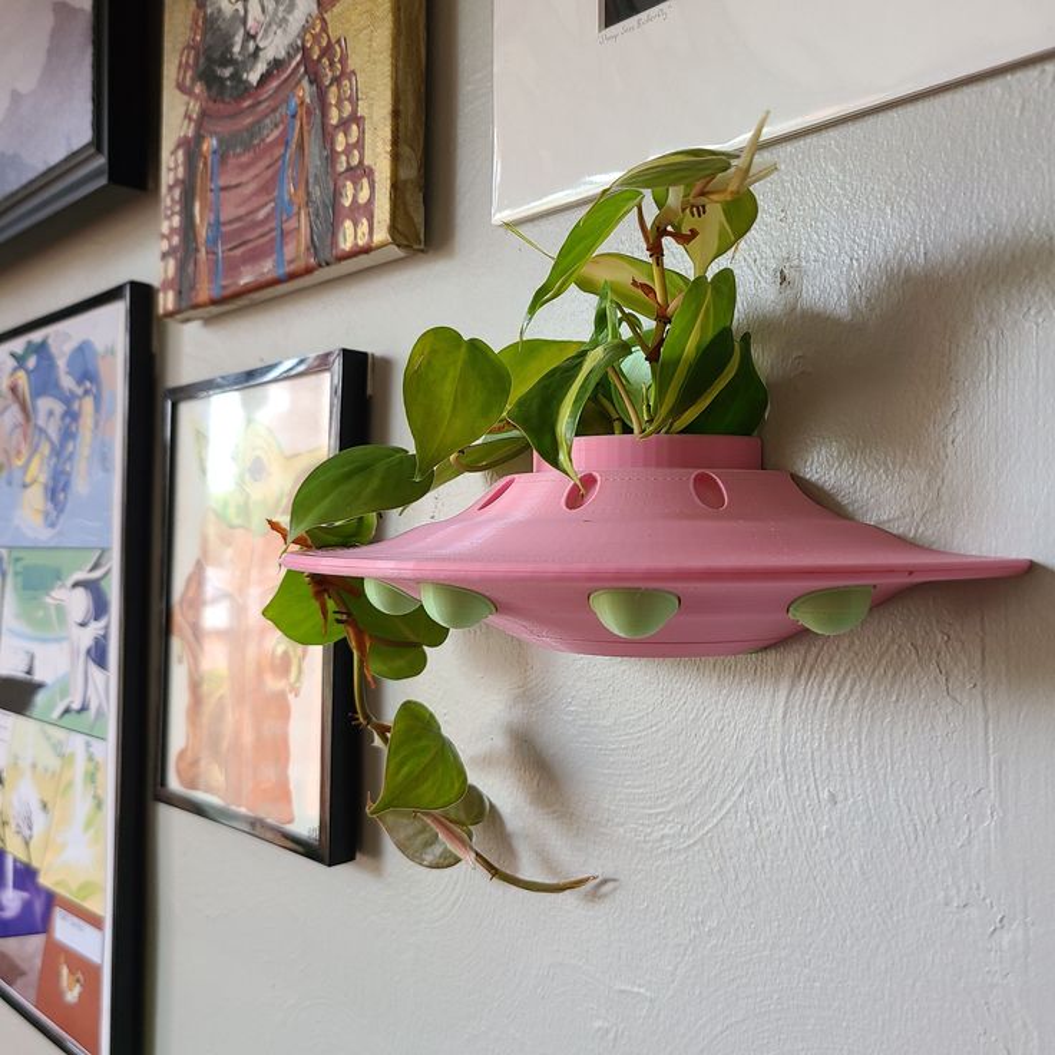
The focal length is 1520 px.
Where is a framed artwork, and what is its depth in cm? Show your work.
Position in the image: (217, 599)
Edge pixels: (251, 371), (260, 836)
Apparent span = sqrt((260 - 251)^2 + (836 - 371)^2) = 465 px
Actual span: about 18.3 cm
Depth = focal length * actual span / apparent span = 1520 * 18.3 / 465 = 59.8 cm
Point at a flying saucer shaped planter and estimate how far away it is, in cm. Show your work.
Position in the image: (645, 556)
Edge pixels: (284, 562), (1024, 562)
Apparent span = 1024 - 284 = 740 px
Actual span: about 18.7 cm
Depth = focal length * actual span / apparent span = 1520 * 18.7 / 740 = 38.4 cm
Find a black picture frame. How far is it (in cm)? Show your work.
Position in the image: (336, 658)
Edge pixels: (271, 366), (284, 847)
Apparent span = sqrt((284 - 271)^2 + (847 - 366)^2) = 481 px
Actual span: about 17.5 cm
Depth = focal length * actual span / apparent span = 1520 * 17.5 / 481 = 55.3 cm
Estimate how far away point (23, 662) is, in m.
0.762
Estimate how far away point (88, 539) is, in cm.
70.4
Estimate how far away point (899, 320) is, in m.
0.412
